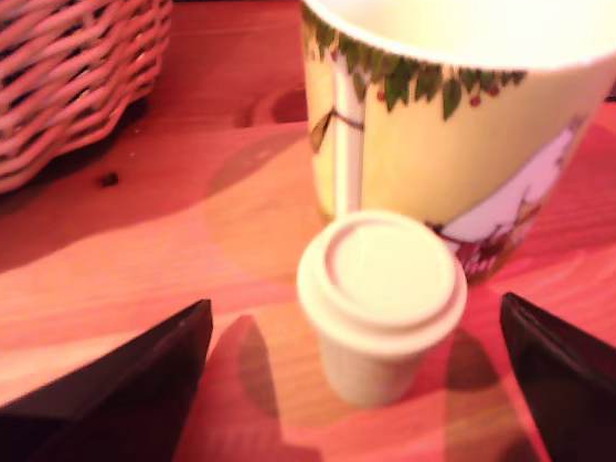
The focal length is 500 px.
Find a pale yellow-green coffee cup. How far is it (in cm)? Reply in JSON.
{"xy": [464, 96], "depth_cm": 10.0}
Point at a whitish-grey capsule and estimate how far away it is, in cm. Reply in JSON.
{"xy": [379, 301], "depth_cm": 10.1}
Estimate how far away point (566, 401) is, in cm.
9.5
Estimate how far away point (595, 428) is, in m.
0.087
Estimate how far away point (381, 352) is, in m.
0.097
